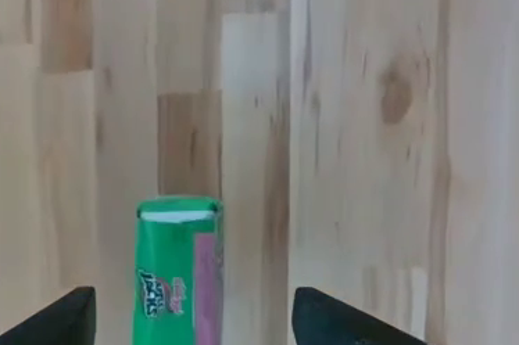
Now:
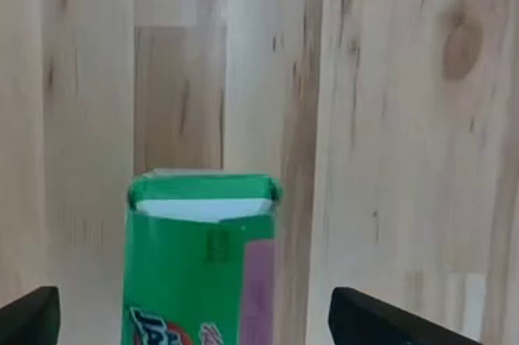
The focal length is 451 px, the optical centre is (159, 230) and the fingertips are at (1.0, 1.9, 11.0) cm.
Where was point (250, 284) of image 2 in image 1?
[200, 255]
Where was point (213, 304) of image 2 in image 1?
[178, 265]
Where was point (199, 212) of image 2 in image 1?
[172, 218]
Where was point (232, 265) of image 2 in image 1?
[187, 245]
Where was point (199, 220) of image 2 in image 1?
[170, 222]
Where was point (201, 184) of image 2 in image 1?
[176, 203]
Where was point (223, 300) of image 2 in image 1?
[184, 263]
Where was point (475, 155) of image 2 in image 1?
[412, 177]
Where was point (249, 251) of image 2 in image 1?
[197, 238]
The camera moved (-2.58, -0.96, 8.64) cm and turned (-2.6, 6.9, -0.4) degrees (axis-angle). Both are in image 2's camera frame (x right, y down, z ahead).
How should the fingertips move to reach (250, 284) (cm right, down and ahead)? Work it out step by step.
Same point in image 1: (200, 255)
Lens distortion: small
With the camera's turn undone = (200, 255) rotated by (2.6, -6.9, 0.4) degrees = (145, 235)
Disparity in x = 145 − 250 = -105 px
Pixels from centre = 145 − 159 = -14 px
Depth = (focal length × move right − pixels from centre × move ahead) / disparity = (451 × (-2.58) − (-14) × 8.64) / (-105) = (-1163.58 − (-120.96)) / (-105) = -1042.62 / (-105) = 9.9 cm
Right of the camera = (x − centre x) × depth / focal length = (250 − 159) × 9.9 / 451 = 2.0 cm
Down from the camera = (y − centre y) × depth / focal length = (284 − 230) × 9.9 / 451 = 1.2 cm
From the fingertips = (right, down, depth) − fingertips = (2.0, 1.2, 9.9) − (1.0, 1.9, 11.0) = (1.0, -0.7, -1.1) cm
Between the fingers? maybe
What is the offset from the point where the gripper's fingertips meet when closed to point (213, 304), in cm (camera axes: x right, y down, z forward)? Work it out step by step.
Same point in image 1: (178, 265)
Lens distortion: small
With the camera's turn undone = (178, 265) rotated by (2.6, -6.9, 0.4) degrees = (123, 244)
Disparity in x = 123 − 213 = -90 px
Pixels from centre = 123 − 159 = -36 px
Depth = (focal length × move right − pixels from centre × move ahead) / disparity = (451 × (-2.58) − (-36) × 8.64) / (-90) = (-1163.58 − (-311.04)) / (-90) = -852.54 / (-90) = 9.5 cm
Right of the camera = (x − centre x) × depth / focal length = (213 − 159) × 9.5 / 451 = 1.1 cm
Down from the camera = (y − centre y) × depth / focal length = (304 − 230) × 9.5 / 451 = 1.6 cm
From the fingertips = (right, down, depth) − fingertips = (1.1, 1.6, 9.5) − (1.0, 1.9, 11.0) = (0.1, -0.3, -1.5) cm
Between the fingers? yes
